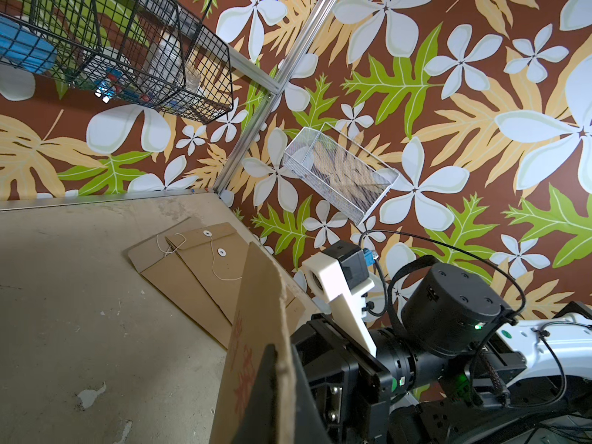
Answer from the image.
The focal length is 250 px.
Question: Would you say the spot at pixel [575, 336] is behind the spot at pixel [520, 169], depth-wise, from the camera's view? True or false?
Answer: False

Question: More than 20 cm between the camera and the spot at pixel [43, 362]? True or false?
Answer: True

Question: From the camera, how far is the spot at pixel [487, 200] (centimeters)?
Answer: 62.1 cm

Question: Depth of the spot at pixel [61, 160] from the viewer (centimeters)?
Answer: 44.4 cm

